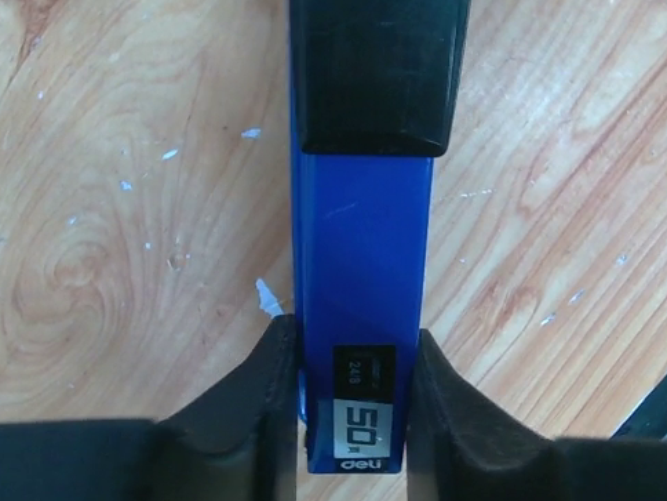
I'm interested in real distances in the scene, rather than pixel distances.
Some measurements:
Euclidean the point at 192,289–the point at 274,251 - 2.5 cm.
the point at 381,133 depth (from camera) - 9.1 cm.
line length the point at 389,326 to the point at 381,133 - 4.0 cm.
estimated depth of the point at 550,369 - 16.1 cm.
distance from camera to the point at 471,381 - 16.1 cm.
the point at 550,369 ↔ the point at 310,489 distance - 10.5 cm.
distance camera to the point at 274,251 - 14.7 cm.
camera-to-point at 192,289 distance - 14.8 cm.
